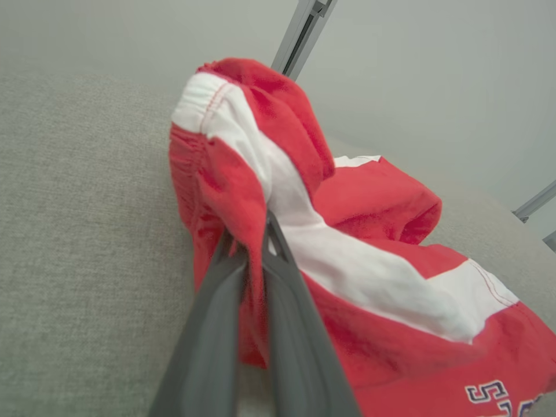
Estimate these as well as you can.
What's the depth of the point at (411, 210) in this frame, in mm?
201
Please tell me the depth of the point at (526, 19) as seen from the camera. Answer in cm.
60.5
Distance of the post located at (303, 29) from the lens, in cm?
55.3
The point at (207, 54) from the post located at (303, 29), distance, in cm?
19.8
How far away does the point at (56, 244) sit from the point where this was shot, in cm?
12.3
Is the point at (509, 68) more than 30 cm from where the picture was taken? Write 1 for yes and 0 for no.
1
